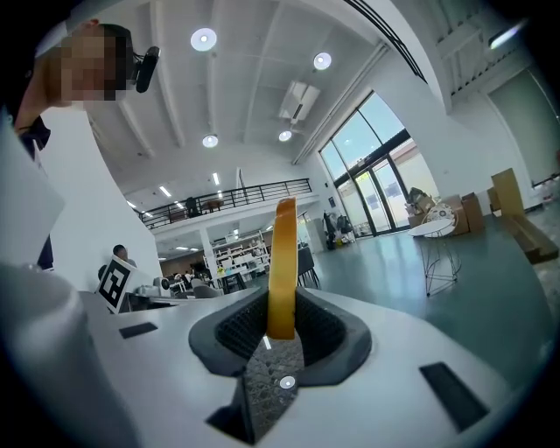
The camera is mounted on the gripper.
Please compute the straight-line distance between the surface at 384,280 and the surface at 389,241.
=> approximately 203 cm
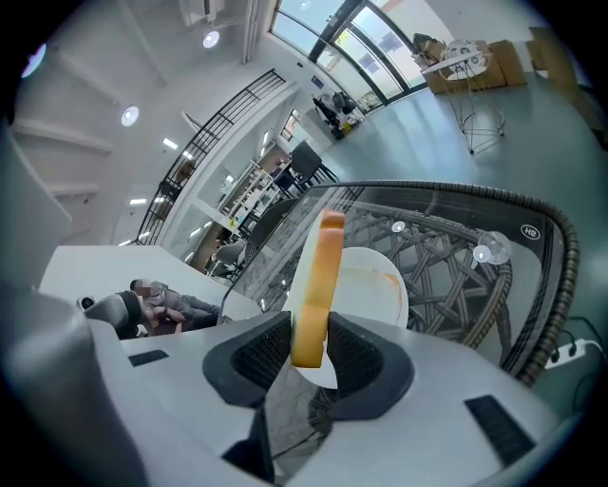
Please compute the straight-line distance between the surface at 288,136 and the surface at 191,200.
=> approximately 486 cm
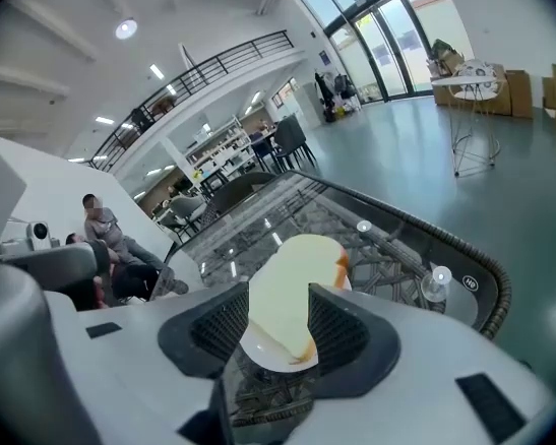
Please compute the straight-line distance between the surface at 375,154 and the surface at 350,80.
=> approximately 385 cm
